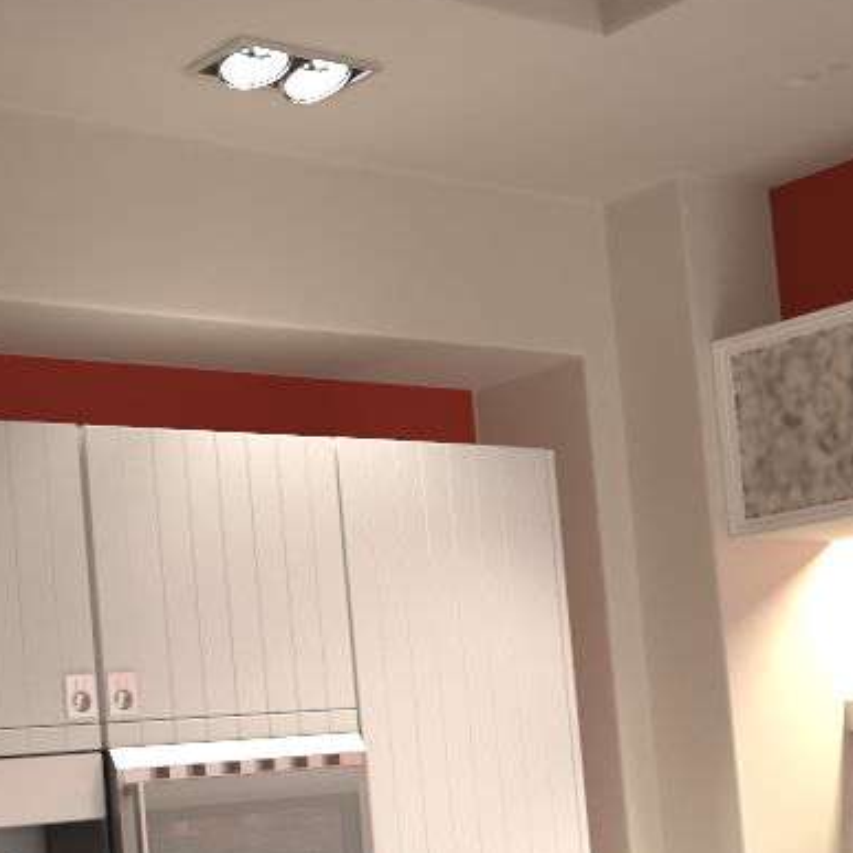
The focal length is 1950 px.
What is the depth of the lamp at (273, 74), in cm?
397.9
